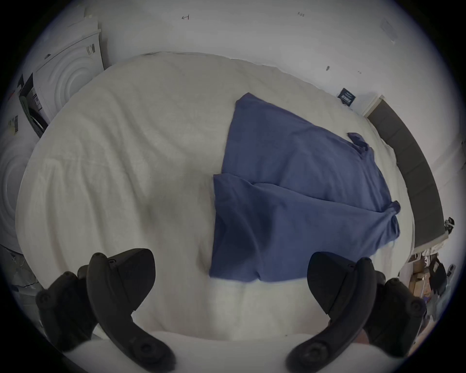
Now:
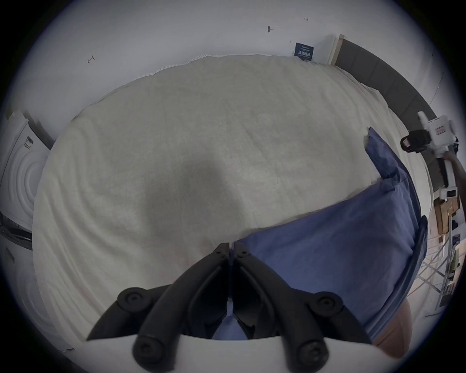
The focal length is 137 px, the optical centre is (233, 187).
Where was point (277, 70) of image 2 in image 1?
[321, 101]
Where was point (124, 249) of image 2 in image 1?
[206, 135]
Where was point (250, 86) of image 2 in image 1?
[303, 101]
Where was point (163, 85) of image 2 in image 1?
[243, 70]
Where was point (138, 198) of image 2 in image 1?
[228, 116]
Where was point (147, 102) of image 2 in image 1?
[232, 74]
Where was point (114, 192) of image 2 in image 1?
[205, 106]
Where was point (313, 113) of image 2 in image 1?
[336, 134]
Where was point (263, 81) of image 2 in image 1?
[311, 102]
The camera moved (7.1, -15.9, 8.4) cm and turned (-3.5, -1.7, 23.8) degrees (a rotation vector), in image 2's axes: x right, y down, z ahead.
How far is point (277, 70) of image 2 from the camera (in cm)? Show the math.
In image 1: (321, 101)
Lens distortion: too large to triangulate
Depth by eye: about 36.1 cm
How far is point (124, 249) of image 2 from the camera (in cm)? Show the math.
In image 1: (206, 135)
Lens distortion: too large to triangulate
Depth by eye: about 13.3 cm
